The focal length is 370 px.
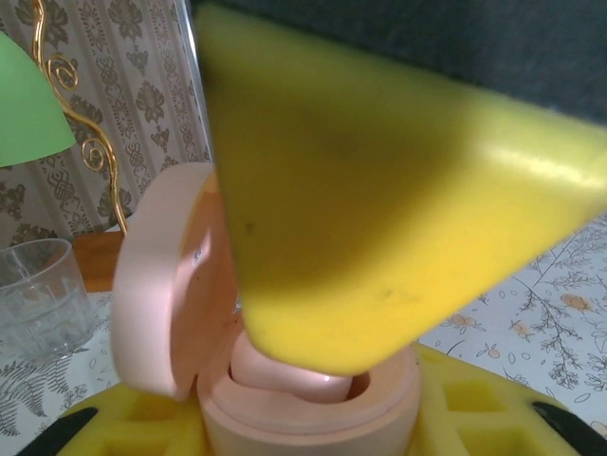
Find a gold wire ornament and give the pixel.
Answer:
[98,129]

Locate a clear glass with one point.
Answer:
[33, 294]

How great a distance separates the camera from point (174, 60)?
2.302ft

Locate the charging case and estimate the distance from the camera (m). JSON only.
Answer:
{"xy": [313, 422], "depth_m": 0.049}

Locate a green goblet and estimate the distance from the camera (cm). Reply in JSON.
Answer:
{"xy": [24, 104], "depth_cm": 28.2}

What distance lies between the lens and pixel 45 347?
32.3 centimetres

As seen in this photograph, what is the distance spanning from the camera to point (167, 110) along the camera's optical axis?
2.286ft

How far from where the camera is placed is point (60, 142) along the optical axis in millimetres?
308

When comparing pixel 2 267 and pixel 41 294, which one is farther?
pixel 2 267

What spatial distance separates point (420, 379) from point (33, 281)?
0.334 metres

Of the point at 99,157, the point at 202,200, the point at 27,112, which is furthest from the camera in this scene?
the point at 99,157

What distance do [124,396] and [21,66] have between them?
1.072 ft

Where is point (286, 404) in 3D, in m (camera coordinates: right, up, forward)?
(-0.003, -0.025, 0.053)

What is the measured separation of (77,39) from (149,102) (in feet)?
0.477

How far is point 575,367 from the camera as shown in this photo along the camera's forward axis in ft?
0.879

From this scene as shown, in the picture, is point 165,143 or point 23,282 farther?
point 165,143

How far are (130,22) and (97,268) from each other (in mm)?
424

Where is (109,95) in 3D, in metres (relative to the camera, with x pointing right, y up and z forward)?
(-0.313, 0.211, 0.582)

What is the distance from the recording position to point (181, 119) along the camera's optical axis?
28.86 inches

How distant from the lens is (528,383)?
0.260 m

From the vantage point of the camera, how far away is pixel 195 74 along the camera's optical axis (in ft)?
2.496
